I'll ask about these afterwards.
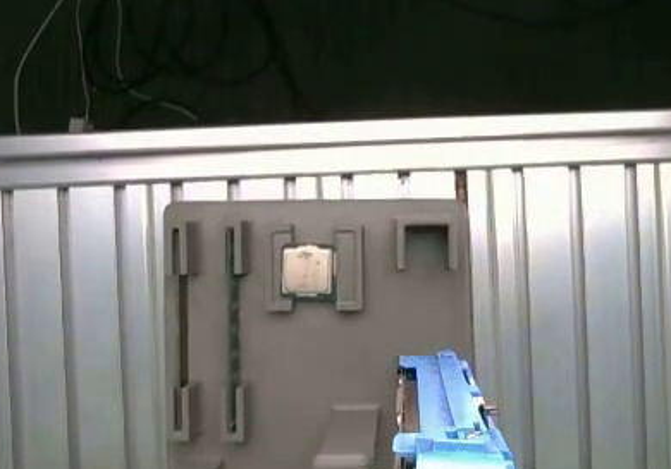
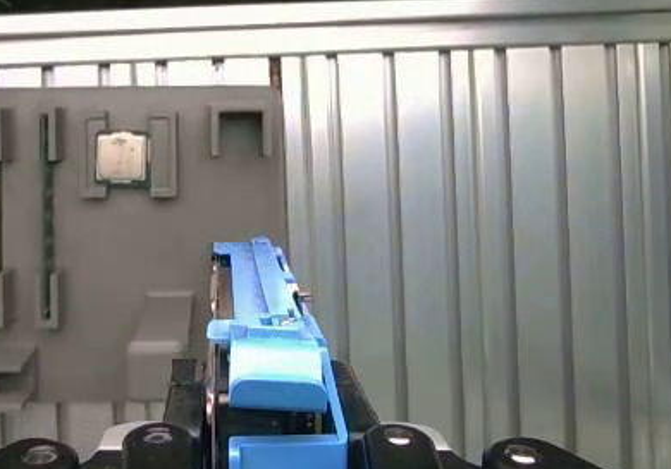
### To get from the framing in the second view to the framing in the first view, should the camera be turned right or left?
left

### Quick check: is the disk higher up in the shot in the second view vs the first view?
yes

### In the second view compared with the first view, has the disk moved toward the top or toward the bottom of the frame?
toward the top

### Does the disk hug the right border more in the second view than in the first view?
no

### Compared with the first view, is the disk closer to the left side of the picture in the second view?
yes

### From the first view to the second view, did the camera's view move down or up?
down

